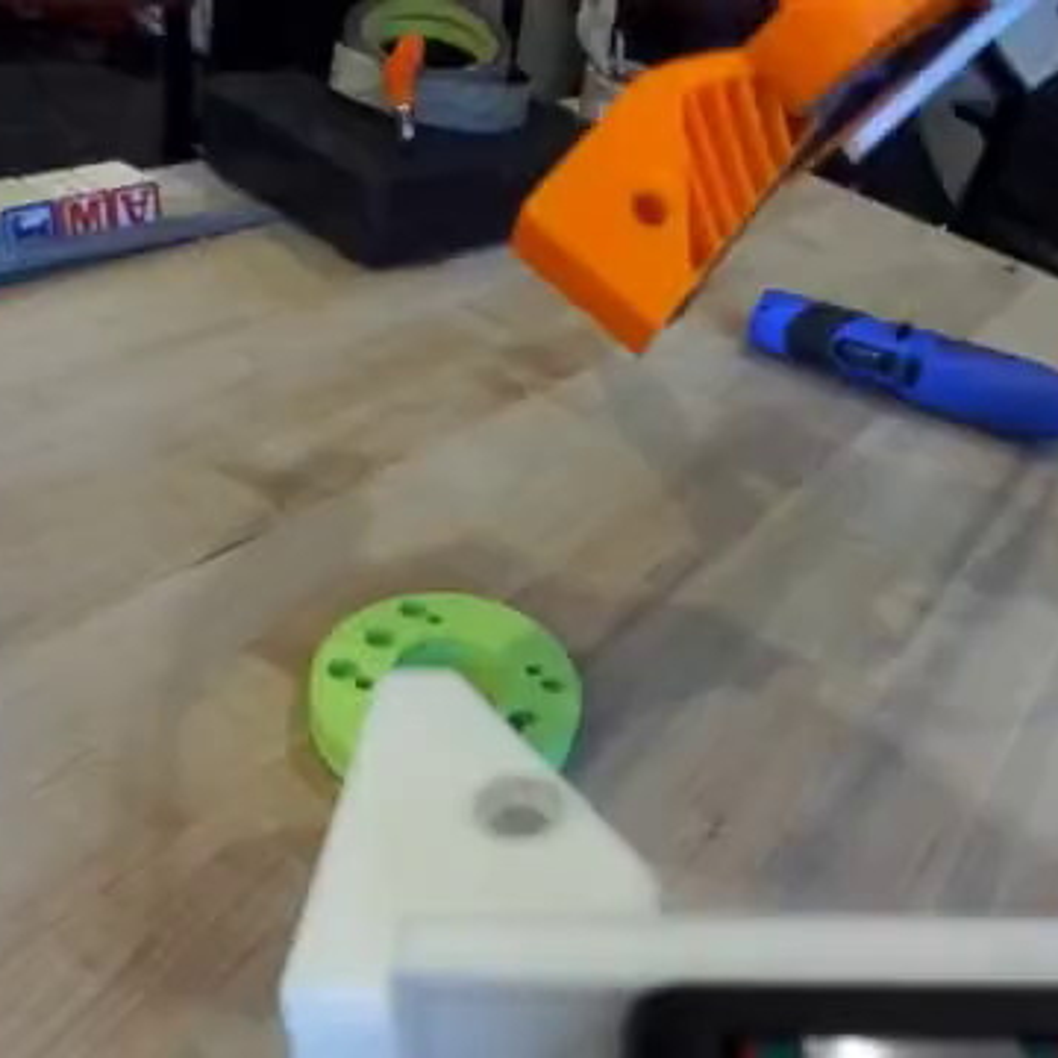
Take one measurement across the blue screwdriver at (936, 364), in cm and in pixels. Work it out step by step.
True size ~ 4.2 cm
Opposite edges: (924, 407), (945, 337)
Apparent size = sqrt((945 - 924)**2 + (407 - 337)**2) = 73 px
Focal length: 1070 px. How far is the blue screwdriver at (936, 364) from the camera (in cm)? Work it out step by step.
Depth = focal length * true size / apparent size = 1070 * 4.2 / 73 = 61.6 cm
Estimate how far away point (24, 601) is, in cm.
36.5
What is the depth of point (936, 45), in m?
0.318
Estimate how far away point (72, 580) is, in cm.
37.8
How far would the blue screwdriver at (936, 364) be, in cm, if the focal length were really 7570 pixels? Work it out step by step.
Depth = focal length * true size / apparent size = 7570 * 4.2 / 73 = 435.5 cm
